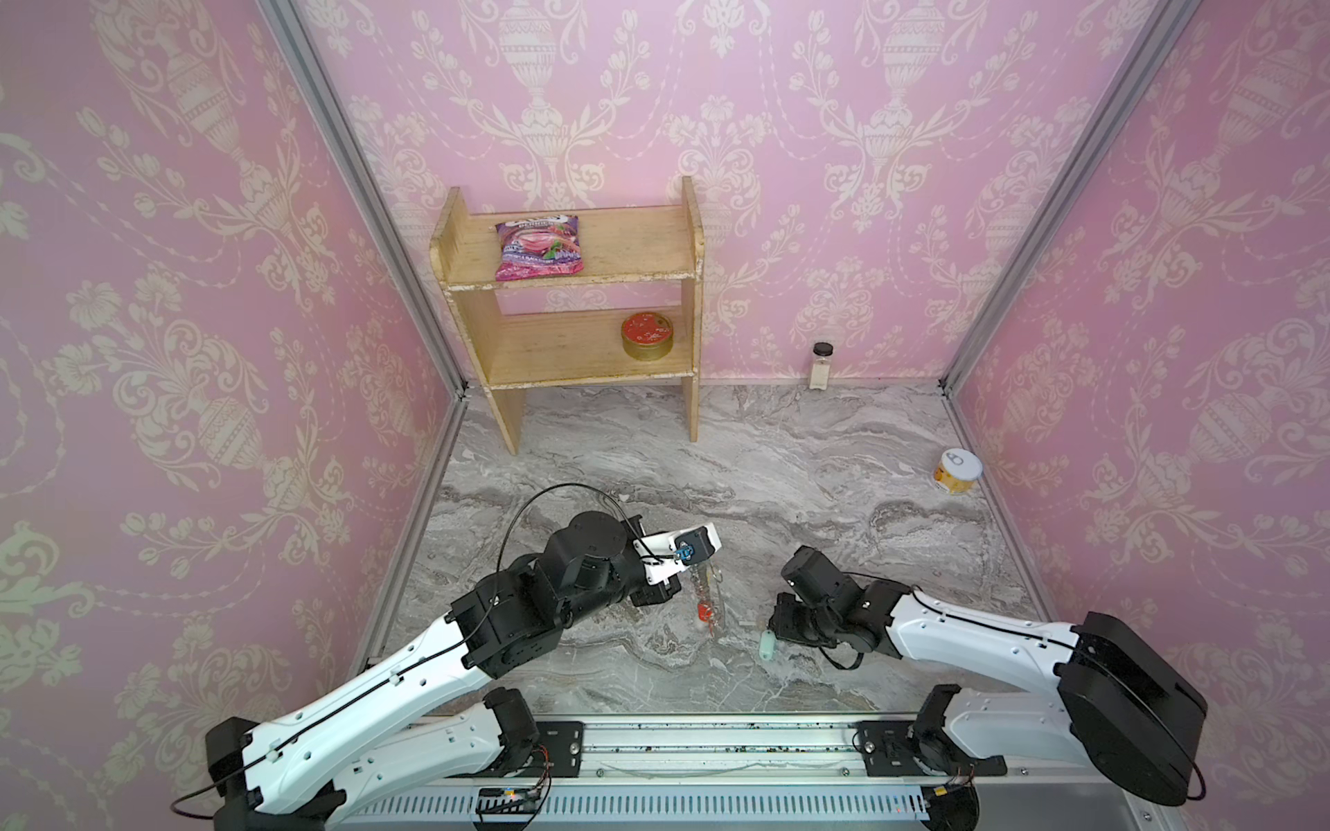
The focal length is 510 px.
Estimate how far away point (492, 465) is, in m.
1.09
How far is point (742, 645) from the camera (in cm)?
84.4
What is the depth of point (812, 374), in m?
1.20
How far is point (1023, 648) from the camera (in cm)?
47.9
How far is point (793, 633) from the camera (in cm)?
76.0
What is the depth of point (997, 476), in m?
1.10
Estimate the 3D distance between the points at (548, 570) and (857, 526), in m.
0.69
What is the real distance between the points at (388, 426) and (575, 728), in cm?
64.9
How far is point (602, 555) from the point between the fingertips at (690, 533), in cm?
21.4
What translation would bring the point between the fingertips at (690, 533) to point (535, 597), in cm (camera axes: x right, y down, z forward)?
-15.7, 3.3, -15.3
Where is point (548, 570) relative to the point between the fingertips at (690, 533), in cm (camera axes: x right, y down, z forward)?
-13.7, -0.2, -18.3
